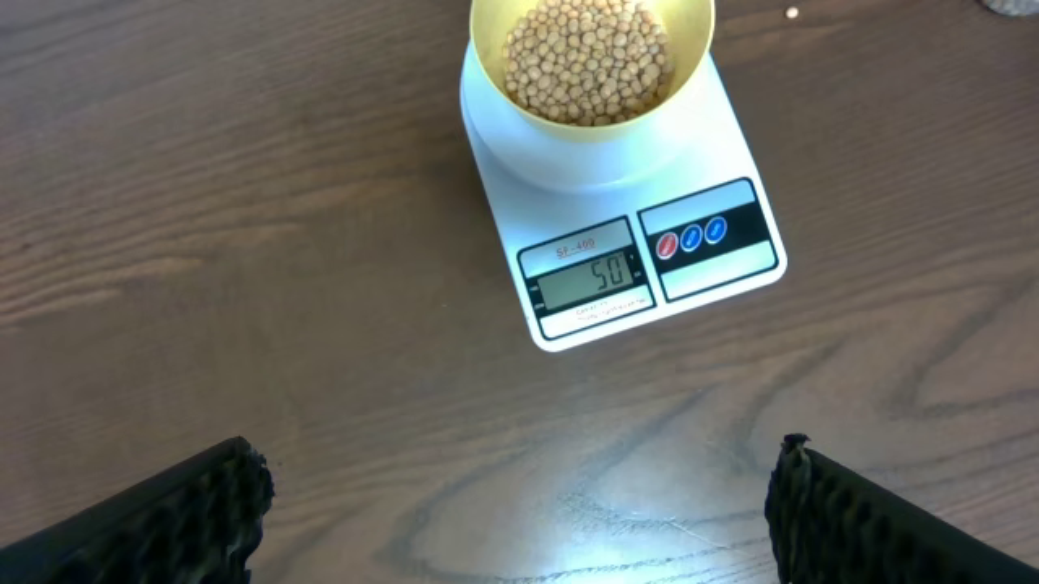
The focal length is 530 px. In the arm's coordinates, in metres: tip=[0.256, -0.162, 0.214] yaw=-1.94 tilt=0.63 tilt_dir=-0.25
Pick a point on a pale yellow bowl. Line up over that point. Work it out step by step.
Pale yellow bowl: pixel (489, 39)
Spot straight below the gripper: (553, 412)
Error right in the picture ≈ -0.031 m
Error up in the picture ≈ 0.196 m
Picture right, in the arm's axes = (cos(yaw), sin(yaw)) = (cos(-1.94), sin(-1.94)) = (-0.361, -0.933)
Picture up, in the arm's axes = (-sin(yaw), cos(yaw)) = (0.933, -0.361)
Move = error right × picture right + error up × picture up = -0.031 × (-0.361, -0.933) + 0.196 × (0.933, -0.361) = (0.194, -0.042) m
Target = tip + move = (0.256, -0.162) + (0.194, -0.042) = (0.450, -0.204) m
Length of the move = √(0.194² + (-0.042)²) = 0.198 m
Already lined up (within 0.02 m)? 0.198 ≥ 0.02, so no
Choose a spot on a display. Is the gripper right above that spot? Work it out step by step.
Display: pixel (596, 276)
Spot straight below the gripper: (553, 412)
Error right in the picture ≈ 0.026 m
Error up in the picture ≈ 0.078 m
Picture right, in the arm's axes = (cos(yaw), sin(yaw)) = (cos(-1.94), sin(-1.94)) = (-0.361, -0.933)
Picture up, in the arm's axes = (-sin(yaw), cos(yaw)) = (0.933, -0.361)
Move = error right × picture right + error up × picture up = 0.026 × (-0.361, -0.933) + 0.078 × (0.933, -0.361) = (0.063, -0.052) m
Target = tip + move = (0.256, -0.162) + (0.063, -0.052) = (0.319, -0.214) m
Length of the move = √(0.063² + (-0.052)²) = 0.082 m
Lined up (within 0.02 m)? 0.082 ≥ 0.02, so no
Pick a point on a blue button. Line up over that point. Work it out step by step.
Blue button: pixel (716, 226)
Spot straight below the gripper: (553, 412)
Error right in the picture ≈ 0.094 m
Error up in the picture ≈ 0.106 m
Picture right, in the arm's axes = (cos(yaw), sin(yaw)) = (cos(-1.94), sin(-1.94)) = (-0.361, -0.933)
Picture up, in the arm's axes = (-sin(yaw), cos(yaw)) = (0.933, -0.361)
Move = error right × picture right + error up × picture up = 0.094 × (-0.361, -0.933) + 0.106 × (0.933, -0.361) = (0.065, -0.126) m
Target = tip + move = (0.256, -0.162) + (0.065, -0.126) = (0.321, -0.288) m
Length of the move = √(0.065² + (-0.126)²) = 0.142 m
Already lined up (within 0.02 m)? 0.142 ≥ 0.02, so no
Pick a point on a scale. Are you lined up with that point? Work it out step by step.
Scale: pixel (637, 221)
Spot straight below the gripper: (553, 412)
Error right in the picture ≈ 0.049 m
Error up in the picture ≈ 0.109 m
Picture right, in the arm's axes = (cos(yaw), sin(yaw)) = (cos(-1.94), sin(-1.94)) = (-0.361, -0.933)
Picture up, in the arm's axes = (-sin(yaw), cos(yaw)) = (0.933, -0.361)
Move = error right × picture right + error up × picture up = 0.049 × (-0.361, -0.933) + 0.109 × (0.933, -0.361) = (0.084, -0.085) m
Target = tip + move = (0.256, -0.162) + (0.084, -0.085) = (0.340, -0.247) m
Length of the move = √(0.084² + (-0.085)²) = 0.120 m
Lined up (within 0.02 m)? 0.120 ≥ 0.02, so no
